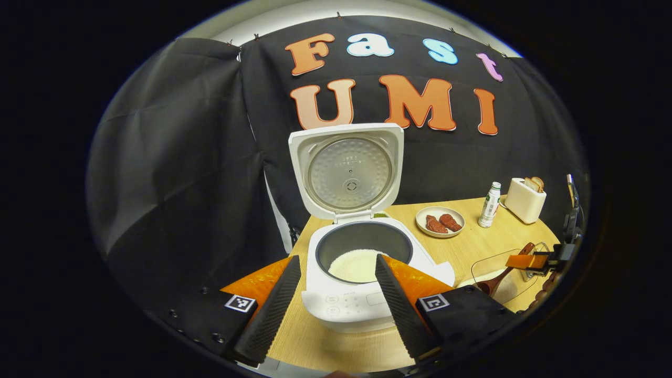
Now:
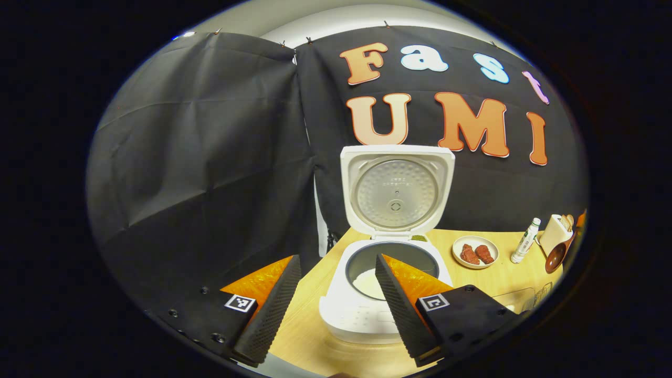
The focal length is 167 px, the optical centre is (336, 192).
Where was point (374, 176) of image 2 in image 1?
[325, 158]
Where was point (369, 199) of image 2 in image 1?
[323, 182]
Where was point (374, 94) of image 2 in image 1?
[318, 82]
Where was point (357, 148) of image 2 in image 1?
[305, 132]
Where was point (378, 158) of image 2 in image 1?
[327, 139]
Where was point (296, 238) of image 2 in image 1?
[259, 238]
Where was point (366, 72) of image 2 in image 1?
[310, 62]
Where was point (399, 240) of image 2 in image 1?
[362, 219]
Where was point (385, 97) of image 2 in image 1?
[329, 84]
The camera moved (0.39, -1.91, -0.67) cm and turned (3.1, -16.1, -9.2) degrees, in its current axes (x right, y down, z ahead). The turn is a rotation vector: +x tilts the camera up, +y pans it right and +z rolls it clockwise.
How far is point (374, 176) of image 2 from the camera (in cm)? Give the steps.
Match in image 1: (325, 158)
Lens distortion: small
Without the rotation = (325, 158) rotated by (-3.1, 16.1, 9.2) degrees = (377, 169)
Shift in y = 169 - 176 = -7 px, too small to triangulate
Estimated depth ~ 35.5 cm
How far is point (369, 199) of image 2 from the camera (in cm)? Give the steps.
Match in image 1: (323, 182)
Lens distortion: small
Without the rotation = (323, 182) rotated by (-3.1, 16.1, 9.2) degrees = (371, 193)
Shift in y = 193 - 199 = -6 px, too small to triangulate
Estimated depth ~ 38.7 cm
